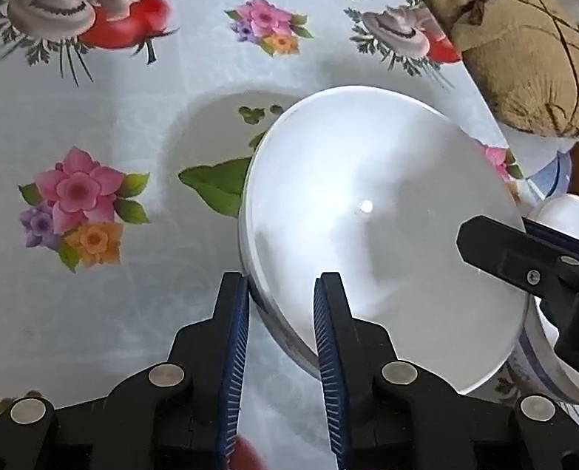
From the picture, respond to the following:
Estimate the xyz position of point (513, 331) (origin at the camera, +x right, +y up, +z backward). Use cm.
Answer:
(8.1, -3.7, -14.9)

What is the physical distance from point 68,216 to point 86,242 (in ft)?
0.047

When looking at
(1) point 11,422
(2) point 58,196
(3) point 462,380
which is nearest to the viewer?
(1) point 11,422

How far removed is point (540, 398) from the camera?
0.071m

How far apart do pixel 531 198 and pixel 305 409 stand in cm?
20.8

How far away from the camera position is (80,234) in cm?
17.7

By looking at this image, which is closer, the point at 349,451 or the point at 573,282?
the point at 349,451

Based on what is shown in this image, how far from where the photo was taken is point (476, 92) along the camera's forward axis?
0.308 meters

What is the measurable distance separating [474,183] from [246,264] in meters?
0.103

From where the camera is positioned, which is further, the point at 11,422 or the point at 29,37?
the point at 29,37

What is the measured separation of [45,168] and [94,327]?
0.247 ft

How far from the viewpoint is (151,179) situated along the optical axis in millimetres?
198

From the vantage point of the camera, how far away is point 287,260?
16.0 centimetres

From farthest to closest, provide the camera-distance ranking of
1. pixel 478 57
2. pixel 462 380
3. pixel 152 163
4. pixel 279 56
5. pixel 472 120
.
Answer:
pixel 478 57 → pixel 472 120 → pixel 279 56 → pixel 152 163 → pixel 462 380

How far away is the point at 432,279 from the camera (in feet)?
0.593

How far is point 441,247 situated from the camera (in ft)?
0.598

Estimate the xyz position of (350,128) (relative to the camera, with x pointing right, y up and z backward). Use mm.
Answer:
(23, 39, -166)

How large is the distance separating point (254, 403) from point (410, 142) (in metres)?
0.122

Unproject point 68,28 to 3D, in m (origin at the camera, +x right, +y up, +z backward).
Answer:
(-0.125, 0.112, -0.214)

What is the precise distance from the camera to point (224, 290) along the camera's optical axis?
114 mm

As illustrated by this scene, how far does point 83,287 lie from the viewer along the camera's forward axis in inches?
6.65

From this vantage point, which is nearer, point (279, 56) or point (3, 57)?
point (3, 57)

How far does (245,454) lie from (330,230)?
0.317 feet
